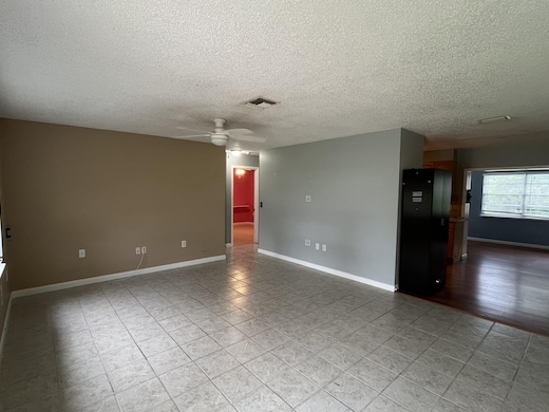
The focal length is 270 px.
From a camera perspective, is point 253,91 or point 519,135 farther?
point 519,135

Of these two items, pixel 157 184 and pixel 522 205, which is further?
pixel 522 205

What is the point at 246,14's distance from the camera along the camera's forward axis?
1435 millimetres

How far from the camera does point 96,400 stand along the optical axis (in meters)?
1.85

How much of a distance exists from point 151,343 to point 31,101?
9.27ft

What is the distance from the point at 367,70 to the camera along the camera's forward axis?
2.10 meters

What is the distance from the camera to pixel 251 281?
4395mm

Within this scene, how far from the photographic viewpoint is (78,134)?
3947mm

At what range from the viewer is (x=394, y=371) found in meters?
2.27

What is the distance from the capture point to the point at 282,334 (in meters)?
2.79

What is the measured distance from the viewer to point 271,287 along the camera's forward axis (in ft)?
13.5

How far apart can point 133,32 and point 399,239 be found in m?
4.01

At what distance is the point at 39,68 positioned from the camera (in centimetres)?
206

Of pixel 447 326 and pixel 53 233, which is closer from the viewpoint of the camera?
pixel 447 326

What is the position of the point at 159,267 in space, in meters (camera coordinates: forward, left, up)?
(4.83, 2.08, -1.12)

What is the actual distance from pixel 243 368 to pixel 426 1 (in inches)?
106

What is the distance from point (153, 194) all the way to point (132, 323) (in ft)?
7.84

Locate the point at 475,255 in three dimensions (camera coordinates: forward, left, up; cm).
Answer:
(675, -484, -120)

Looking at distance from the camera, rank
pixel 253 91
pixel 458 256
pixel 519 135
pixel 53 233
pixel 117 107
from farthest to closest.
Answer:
pixel 458 256
pixel 519 135
pixel 53 233
pixel 117 107
pixel 253 91

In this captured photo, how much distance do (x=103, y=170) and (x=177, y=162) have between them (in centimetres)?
120

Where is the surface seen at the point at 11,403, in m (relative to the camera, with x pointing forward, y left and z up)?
(1.80, 1.83, -1.37)

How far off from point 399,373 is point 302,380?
0.82 metres

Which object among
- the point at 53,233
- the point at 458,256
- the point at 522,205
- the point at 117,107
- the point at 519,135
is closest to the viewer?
the point at 117,107
